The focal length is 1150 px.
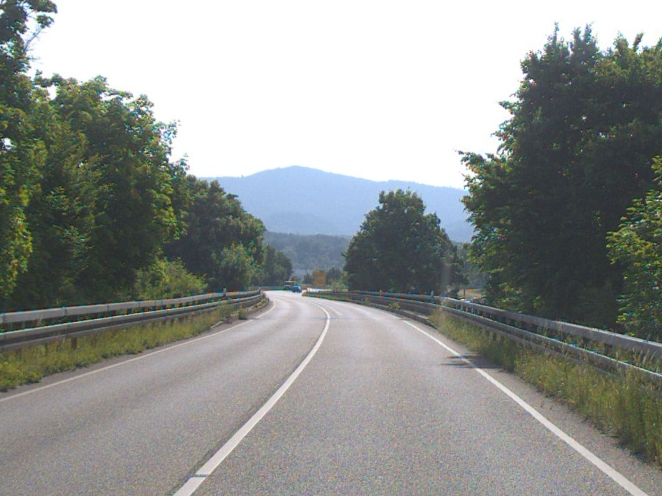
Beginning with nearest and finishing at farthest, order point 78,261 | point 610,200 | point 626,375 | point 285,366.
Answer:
point 626,375 < point 285,366 < point 610,200 < point 78,261

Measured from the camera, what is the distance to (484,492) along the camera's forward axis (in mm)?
8625

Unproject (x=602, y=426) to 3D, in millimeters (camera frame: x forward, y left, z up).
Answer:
(13138, -3145, -1972)

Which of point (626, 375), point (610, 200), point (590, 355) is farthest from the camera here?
point (610, 200)

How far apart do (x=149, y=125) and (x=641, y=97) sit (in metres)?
15.6

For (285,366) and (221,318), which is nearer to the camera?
(285,366)

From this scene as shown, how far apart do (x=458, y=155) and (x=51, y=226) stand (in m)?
10.3

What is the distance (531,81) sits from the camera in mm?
30666

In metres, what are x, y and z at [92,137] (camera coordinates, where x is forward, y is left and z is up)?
(34.50, 6.92, 3.06)

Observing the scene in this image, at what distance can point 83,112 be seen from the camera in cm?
3437

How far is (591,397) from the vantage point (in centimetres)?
1438

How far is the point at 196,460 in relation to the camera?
10.2 metres

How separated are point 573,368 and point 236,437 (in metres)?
6.38

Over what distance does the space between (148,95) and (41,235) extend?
9436mm

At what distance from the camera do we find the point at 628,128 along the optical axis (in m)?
26.6

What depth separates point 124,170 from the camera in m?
34.3

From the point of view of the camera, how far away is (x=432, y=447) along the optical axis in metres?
11.2

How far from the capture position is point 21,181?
79.1ft

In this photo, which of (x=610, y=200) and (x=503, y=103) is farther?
(x=503, y=103)

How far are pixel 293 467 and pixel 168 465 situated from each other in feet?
3.52

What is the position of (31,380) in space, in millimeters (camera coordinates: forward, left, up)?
(18769, 4748, -2020)

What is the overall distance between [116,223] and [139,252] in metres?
1.14

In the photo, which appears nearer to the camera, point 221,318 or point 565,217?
point 565,217
